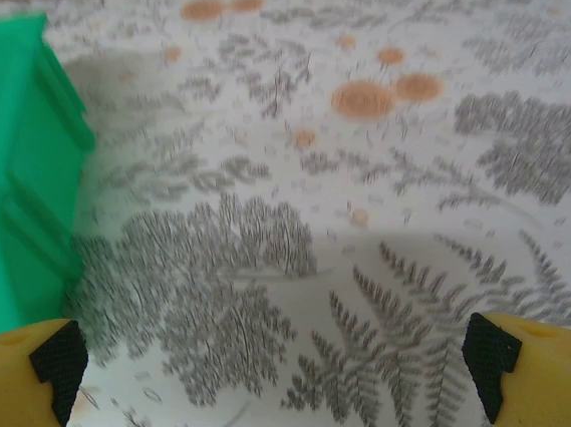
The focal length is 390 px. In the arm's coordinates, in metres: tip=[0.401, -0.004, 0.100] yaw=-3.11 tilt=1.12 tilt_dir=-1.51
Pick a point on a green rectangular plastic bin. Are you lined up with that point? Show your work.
Green rectangular plastic bin: pixel (18, 135)
Going straight down, the gripper lands at: (288, 404)
Gap right in the image ≈ -0.106 m
Gap up in the image ≈ 0.089 m
Image right, in the arm's axes = (cos(yaw), sin(yaw)) = (cos(-3.11), sin(-3.11)) = (-1.000, -0.032)
Image up, in the arm's axes = (-sin(yaw), cos(yaw)) = (0.032, -1.000)
Move = gap right × image right + gap up × image up = -0.106 × (-1.000, -0.032) + 0.089 × (0.032, -1.000) = (0.109, -0.086) m
Target = tip + move = (0.401, -0.004) + (0.109, -0.086) = (0.510, -0.090) m
Distance to move = √(0.109² + (-0.086)²) = 0.139 m
Lined up (within 0.02 m)? 0.139 ≥ 0.02, so no
